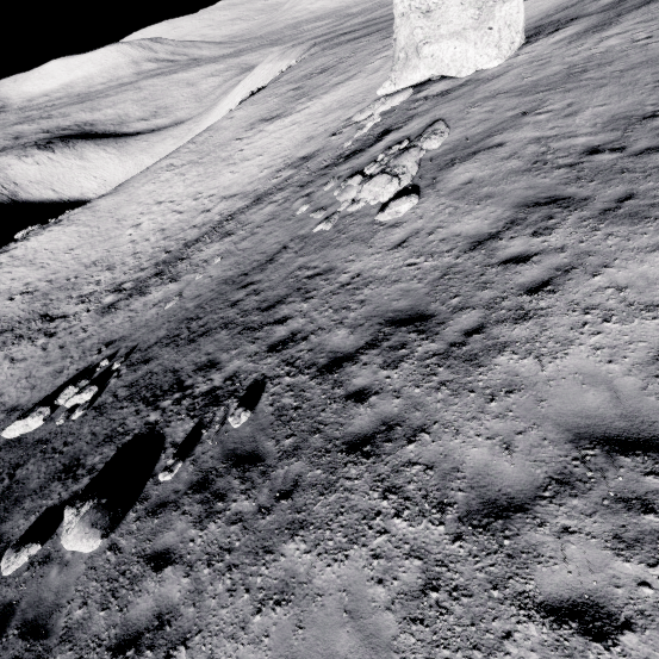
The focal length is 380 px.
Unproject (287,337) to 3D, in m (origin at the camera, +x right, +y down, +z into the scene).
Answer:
(-1.02, 0.19, 9.60)

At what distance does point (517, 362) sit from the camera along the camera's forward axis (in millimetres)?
5765

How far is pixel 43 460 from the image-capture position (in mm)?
11582

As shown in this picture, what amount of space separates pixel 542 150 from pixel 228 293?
434 inches

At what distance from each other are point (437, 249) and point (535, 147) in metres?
4.62

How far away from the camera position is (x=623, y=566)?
364 cm

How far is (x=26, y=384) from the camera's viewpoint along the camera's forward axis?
1890cm

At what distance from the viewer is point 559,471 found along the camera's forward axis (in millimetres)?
4467

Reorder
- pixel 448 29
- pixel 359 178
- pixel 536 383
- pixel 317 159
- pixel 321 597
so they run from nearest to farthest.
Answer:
pixel 321 597 → pixel 536 383 → pixel 359 178 → pixel 448 29 → pixel 317 159

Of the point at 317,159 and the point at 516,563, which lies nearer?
the point at 516,563

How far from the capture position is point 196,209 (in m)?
29.4

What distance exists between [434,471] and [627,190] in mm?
6910

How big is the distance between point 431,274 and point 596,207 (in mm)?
3442

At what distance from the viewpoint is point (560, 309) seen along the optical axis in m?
6.06

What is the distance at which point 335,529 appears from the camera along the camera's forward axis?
5252mm

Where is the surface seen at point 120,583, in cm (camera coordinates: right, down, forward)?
(-335, 408, 644)

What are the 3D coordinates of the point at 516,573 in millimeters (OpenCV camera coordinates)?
(1961, 2543, 3991)

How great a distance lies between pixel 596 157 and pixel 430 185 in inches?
167

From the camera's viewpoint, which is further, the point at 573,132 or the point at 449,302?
the point at 573,132

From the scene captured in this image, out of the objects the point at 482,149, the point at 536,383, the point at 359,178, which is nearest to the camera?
the point at 536,383

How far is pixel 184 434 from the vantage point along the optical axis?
8853 mm

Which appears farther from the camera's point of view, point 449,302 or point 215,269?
point 215,269

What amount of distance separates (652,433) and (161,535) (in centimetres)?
743
